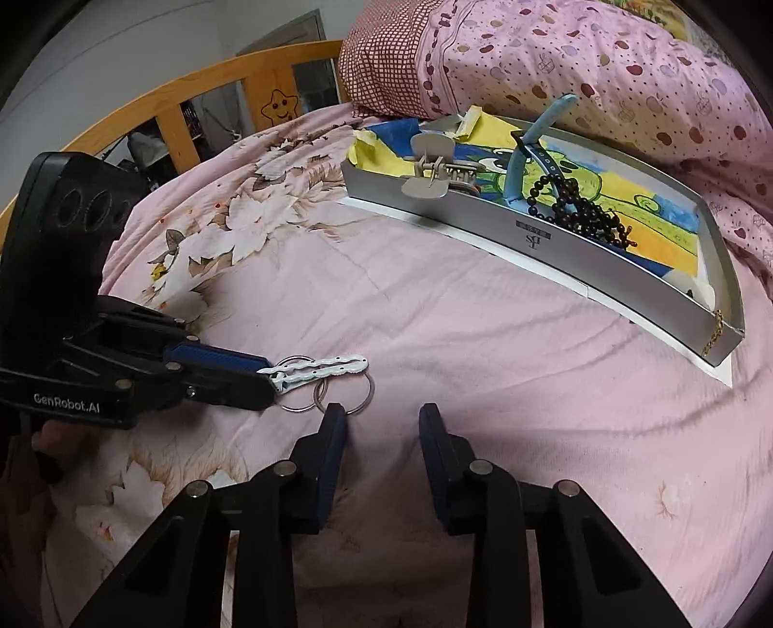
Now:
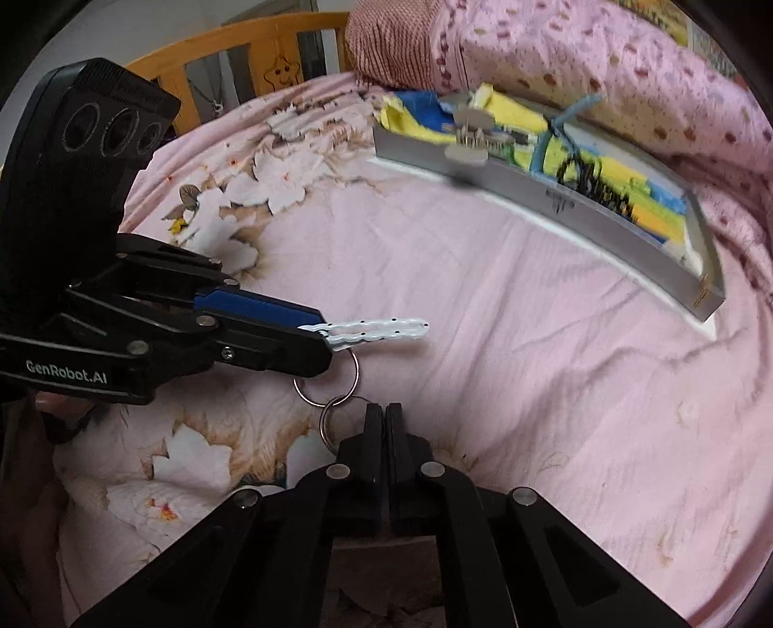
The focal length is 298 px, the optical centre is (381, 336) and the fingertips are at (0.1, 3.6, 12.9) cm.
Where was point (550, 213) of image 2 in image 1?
[524, 248]
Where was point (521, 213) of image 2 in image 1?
[491, 251]
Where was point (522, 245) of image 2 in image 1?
[481, 291]
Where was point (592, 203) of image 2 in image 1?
[571, 233]
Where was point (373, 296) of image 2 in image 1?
[311, 345]
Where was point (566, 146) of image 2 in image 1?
[541, 166]
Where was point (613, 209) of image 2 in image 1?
[602, 237]
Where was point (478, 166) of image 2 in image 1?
[437, 200]
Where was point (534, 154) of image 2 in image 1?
[507, 180]
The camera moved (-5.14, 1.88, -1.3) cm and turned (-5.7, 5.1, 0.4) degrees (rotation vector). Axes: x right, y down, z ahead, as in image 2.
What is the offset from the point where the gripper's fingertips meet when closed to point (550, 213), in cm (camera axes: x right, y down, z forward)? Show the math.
Same point in image 1: (524, 248)
Lens distortion: too large to triangulate
Depth by eye: about 18.6 cm
Right of the camera: about 12.9 cm
Down from the camera: about -9.4 cm
Offset = (right, down, depth) - fingertips = (12.9, -9.4, 18.6) - (0.1, 3.6, 12.9) = (12.8, -13.0, 5.7) cm
Between the fingers? no
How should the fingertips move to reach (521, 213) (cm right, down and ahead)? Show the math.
Same point in image 1: (491, 251)
Lens distortion: too large to triangulate
Depth by eye: about 19.6 cm
Right of the camera: about 10.8 cm
Down from the camera: about -9.5 cm
Offset = (right, down, depth) - fingertips = (10.8, -9.5, 19.6) - (0.1, 3.6, 12.9) = (10.7, -13.1, 6.7) cm
Between the fingers? no
